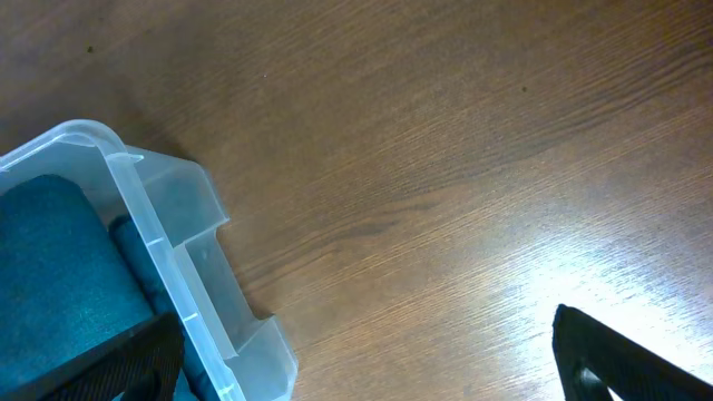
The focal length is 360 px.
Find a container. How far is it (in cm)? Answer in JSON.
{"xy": [152, 185], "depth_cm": 25.1}
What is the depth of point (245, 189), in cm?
34.9
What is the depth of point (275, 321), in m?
0.355
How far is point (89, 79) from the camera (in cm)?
35.7
